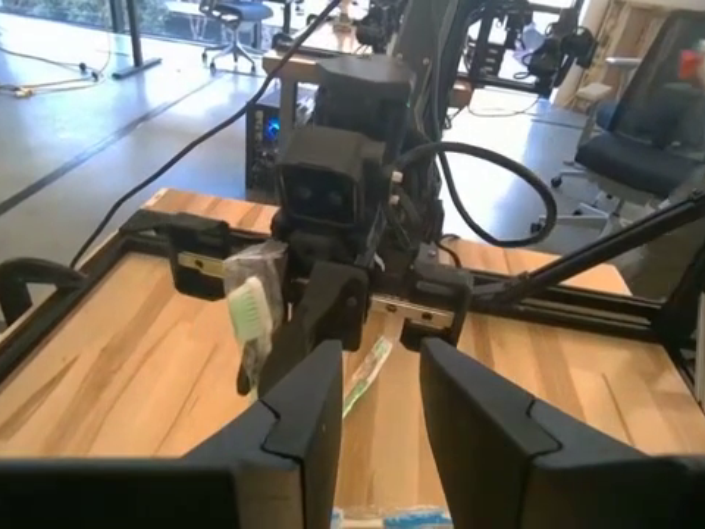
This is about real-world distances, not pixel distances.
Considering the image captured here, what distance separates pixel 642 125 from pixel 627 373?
2283 millimetres

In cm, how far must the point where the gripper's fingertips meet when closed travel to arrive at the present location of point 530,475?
5.4

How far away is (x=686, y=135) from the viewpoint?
233.2 centimetres

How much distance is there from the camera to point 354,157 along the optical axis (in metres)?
0.25

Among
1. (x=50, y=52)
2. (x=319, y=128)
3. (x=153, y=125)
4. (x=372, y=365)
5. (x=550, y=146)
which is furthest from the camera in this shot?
(x=50, y=52)

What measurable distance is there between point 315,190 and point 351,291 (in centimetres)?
5.9

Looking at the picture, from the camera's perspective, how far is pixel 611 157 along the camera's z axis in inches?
85.84

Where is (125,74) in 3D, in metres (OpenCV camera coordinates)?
(-1.912, -1.601, 3.950)

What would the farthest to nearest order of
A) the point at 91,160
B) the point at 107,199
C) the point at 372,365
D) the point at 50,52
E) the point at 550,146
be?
the point at 50,52
the point at 550,146
the point at 91,160
the point at 107,199
the point at 372,365

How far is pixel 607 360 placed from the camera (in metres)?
0.58

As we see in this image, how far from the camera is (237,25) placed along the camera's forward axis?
13.661 feet

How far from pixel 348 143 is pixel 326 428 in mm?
202

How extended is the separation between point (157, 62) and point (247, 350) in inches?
194.12

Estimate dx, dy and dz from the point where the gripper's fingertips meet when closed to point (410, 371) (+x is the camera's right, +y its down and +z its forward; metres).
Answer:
(0.056, 0.098, 0.417)

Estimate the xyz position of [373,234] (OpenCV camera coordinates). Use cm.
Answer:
(1.3, -1.8, 29.0)

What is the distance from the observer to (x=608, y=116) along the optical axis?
98.09 inches

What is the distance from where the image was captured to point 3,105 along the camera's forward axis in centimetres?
323.9

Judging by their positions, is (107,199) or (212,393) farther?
(107,199)

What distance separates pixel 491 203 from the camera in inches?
109.63

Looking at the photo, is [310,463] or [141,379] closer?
[310,463]

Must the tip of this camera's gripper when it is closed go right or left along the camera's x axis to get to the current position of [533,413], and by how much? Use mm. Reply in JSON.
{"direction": "right", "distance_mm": 19}

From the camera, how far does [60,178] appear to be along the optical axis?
2.51m

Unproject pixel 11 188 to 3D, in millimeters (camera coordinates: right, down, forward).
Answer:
(-1740, -385, 2365)

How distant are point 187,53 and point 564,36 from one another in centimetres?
416.8

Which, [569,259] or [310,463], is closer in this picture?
[310,463]

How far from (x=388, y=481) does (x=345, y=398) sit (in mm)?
91

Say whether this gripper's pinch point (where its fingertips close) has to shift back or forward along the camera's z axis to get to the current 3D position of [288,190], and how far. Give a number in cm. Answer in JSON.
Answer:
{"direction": "forward", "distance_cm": 15.6}
